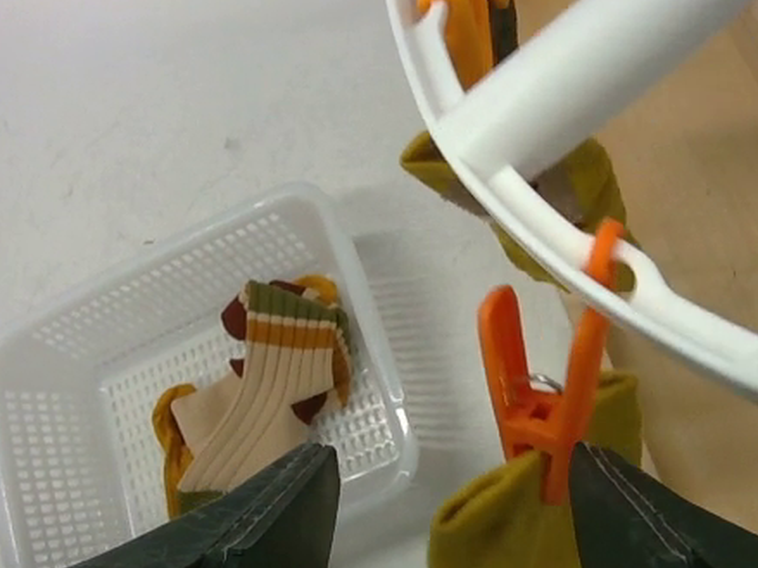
[request] to line up with the orange clip at pixel (544, 420), should the gripper go left or right?
[reply] Right
[request] Should the gripper translate right or left in the image frame to increase separation from the sock at pixel (501, 553)?
[reply] Left
[request] Which direction in the image, down or up, should the sock at pixel (501, 553) be moved toward the orange clip at pixel (544, 420)?
[reply] Up
